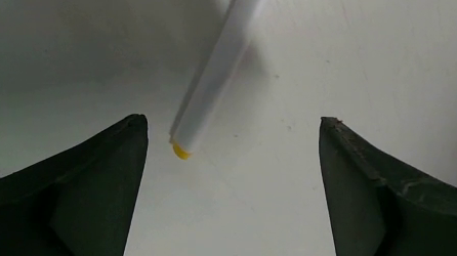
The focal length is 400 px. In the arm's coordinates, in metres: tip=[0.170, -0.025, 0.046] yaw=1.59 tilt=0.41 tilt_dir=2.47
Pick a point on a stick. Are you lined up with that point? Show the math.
Stick: at (238, 30)
Going straight down, the gripper lands at: (212, 74)
Offset right in the picture ≈ 0.012 m
Offset up in the picture ≈ 0.021 m
Picture right, in the arm's axes = (cos(yaw), sin(yaw)) = (cos(1.59), sin(1.59)) = (-0.019, 1.000)
Picture up, in the arm's axes = (-sin(yaw), cos(yaw)) = (-1.000, -0.019)
Move = offset right · picture right + offset up · picture up = 0.012 · (-0.019, 1.000) + 0.021 · (-1.000, -0.019) = (-0.021, 0.012) m
New position = tip + move = (0.170, -0.025) + (-0.021, 0.012) = (0.149, -0.013) m
Distance to move = √((-0.021)² + 0.012²) = 0.024 m
Lined up (within 0.02 m)? 0.024 ≥ 0.02, so no
